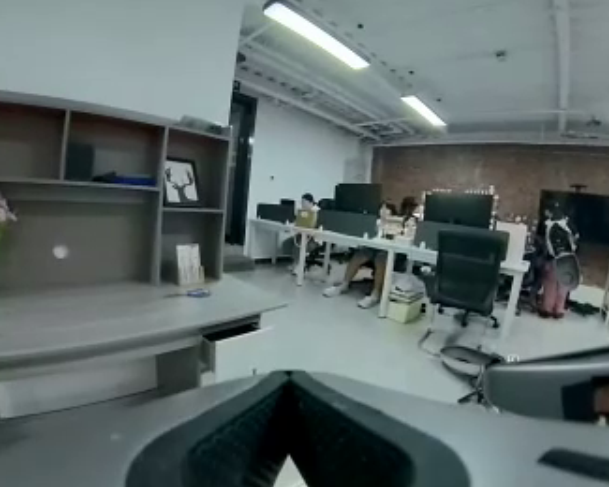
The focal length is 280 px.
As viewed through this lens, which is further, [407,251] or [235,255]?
[235,255]

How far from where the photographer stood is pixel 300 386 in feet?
0.316

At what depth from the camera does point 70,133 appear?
0.696 metres

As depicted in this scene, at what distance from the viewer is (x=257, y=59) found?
9.548 feet

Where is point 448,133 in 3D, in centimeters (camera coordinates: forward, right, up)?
(477.4, 268.6, 199.7)

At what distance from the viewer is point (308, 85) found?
3.893 m

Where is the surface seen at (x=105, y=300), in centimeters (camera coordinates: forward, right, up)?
(70.1, -57.2, -17.1)

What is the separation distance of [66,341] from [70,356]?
3.3 cm

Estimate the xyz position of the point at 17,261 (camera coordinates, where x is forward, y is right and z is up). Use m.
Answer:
(0.634, -0.887, -0.064)

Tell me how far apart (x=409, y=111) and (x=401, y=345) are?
3.966m

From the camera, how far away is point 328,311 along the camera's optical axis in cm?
278.0

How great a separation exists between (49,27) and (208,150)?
737 mm

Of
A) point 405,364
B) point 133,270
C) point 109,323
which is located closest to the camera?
point 109,323

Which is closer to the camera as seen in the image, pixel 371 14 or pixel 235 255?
pixel 371 14

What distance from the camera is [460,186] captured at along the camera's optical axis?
4.753 m

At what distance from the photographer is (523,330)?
2.617 m

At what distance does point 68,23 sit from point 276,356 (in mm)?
2003

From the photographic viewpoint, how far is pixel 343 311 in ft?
9.302

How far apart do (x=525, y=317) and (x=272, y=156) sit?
4.193 meters

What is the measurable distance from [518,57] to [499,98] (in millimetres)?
1139

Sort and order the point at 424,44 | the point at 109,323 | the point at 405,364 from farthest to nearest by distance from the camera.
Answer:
the point at 424,44
the point at 405,364
the point at 109,323

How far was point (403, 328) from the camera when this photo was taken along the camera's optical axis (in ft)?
8.335
